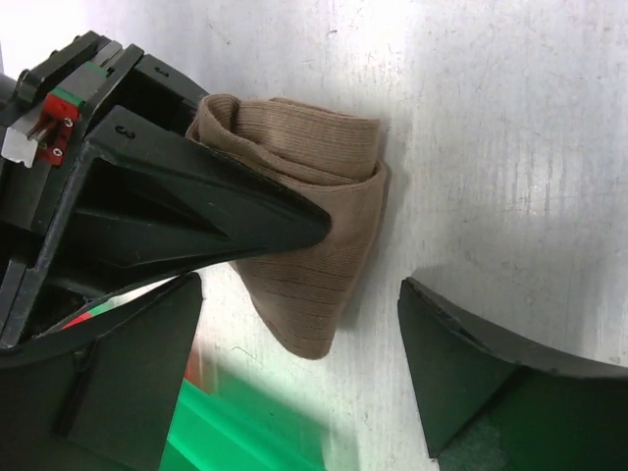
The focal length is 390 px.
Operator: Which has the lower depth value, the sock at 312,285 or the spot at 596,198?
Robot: Looking at the sock at 312,285 and the spot at 596,198, the camera sits closer to the spot at 596,198.
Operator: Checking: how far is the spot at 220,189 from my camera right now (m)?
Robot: The distance between the lens and the spot at 220,189 is 0.116m.
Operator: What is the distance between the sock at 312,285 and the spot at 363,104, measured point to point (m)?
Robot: The actual distance between the sock at 312,285 and the spot at 363,104 is close to 0.075m.
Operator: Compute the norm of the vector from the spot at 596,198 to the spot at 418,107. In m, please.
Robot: The spot at 596,198 and the spot at 418,107 are 0.064m apart.
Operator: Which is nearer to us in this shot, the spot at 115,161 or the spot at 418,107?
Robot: The spot at 115,161 and the spot at 418,107 differ in depth, and the closer of them is the spot at 115,161.
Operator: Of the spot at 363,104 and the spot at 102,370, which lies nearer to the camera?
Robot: Of the spot at 363,104 and the spot at 102,370, the one in front from the camera's view is the spot at 102,370.
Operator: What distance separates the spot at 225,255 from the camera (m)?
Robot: The spot at 225,255 sits 0.136m from the camera.
